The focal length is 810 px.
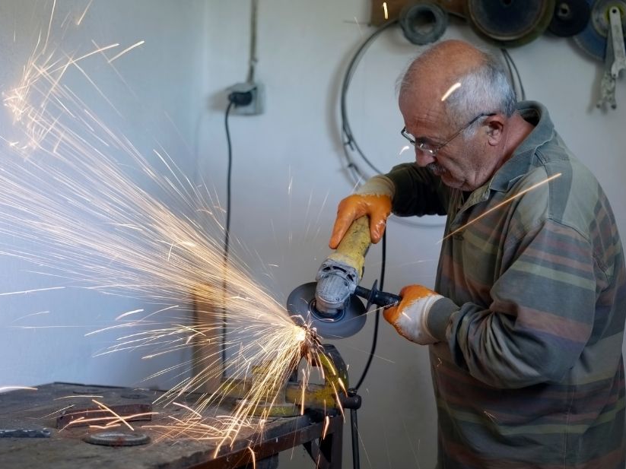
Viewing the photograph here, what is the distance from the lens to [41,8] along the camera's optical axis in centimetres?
271

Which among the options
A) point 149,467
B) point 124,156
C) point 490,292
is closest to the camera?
point 149,467

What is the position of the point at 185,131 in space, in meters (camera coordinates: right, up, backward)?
(-0.60, 0.49, -3.79)

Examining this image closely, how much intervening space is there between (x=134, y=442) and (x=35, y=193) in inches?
47.5

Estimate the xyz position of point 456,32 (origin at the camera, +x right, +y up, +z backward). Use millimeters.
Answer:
(615, 866, -3457)

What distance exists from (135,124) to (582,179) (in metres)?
1.94

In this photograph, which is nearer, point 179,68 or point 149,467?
point 149,467

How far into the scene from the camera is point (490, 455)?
220 cm

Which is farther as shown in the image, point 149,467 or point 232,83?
point 232,83

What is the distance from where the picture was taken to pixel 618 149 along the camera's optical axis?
3278 mm

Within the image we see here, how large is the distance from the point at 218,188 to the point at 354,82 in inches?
32.5

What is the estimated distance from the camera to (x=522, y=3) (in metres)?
3.25

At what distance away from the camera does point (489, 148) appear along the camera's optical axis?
221 centimetres

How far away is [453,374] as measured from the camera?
2.31 meters

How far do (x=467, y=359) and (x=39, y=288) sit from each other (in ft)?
4.96

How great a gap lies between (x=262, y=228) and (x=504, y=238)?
1.89 meters

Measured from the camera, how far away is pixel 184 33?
12.2 ft

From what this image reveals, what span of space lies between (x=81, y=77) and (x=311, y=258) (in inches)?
53.3

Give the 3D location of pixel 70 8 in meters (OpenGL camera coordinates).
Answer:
(-0.87, 0.81, -2.87)

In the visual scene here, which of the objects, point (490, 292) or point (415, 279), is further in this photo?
point (415, 279)

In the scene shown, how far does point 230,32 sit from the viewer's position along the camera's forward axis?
385 cm

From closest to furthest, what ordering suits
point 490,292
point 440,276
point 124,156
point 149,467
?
point 149,467 < point 490,292 < point 440,276 < point 124,156

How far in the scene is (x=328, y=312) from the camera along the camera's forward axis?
89.7 inches
